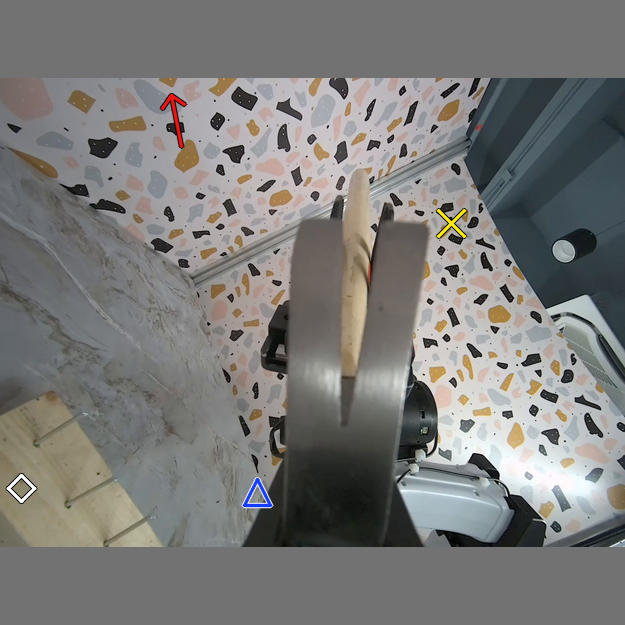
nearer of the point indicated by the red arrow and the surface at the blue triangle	point indicated by the red arrow
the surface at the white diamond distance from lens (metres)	0.191
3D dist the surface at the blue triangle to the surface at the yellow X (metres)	0.896
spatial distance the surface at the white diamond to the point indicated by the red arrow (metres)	0.484
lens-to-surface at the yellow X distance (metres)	0.830
